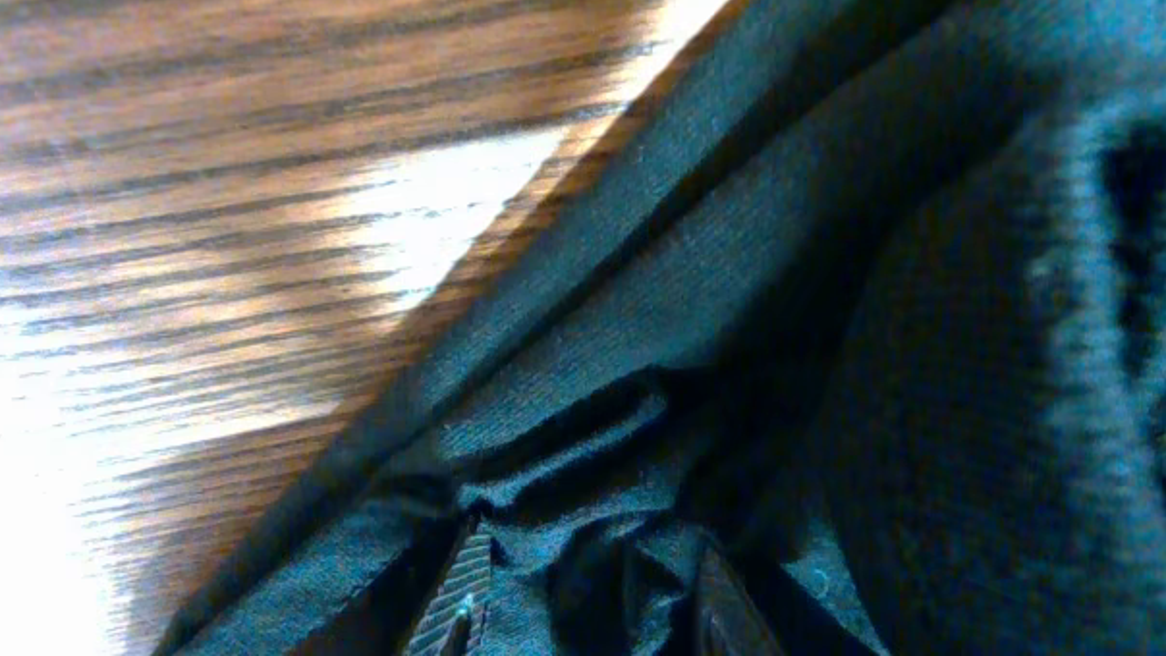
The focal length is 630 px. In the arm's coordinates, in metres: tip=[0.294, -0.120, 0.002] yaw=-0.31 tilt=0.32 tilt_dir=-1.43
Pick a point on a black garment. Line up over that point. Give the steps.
Black garment: at (829, 365)
Where the gripper would land: (586, 532)
Gap right in the picture ≈ 0.032 m
Gap up in the picture ≈ 0.029 m
Picture right, in the arm's axes = (cos(yaw), sin(yaw)) = (cos(-0.31), sin(-0.31)) = (0.952, -0.305)
Picture up, in the arm's axes = (-sin(yaw), cos(yaw)) = (0.305, 0.952)
Move = gap right × picture right + gap up × picture up = 0.032 × (0.952, -0.305) + 0.029 × (0.305, 0.952) = (0.039, 0.018) m
Goal = tip + move = (0.294, -0.120) + (0.039, 0.018) = (0.333, -0.102) m
Length of the move = √(0.039² + 0.018²) = 0.043 m
Lined up before moving (within 0.02 m)? 0.043 ≥ 0.02, so no
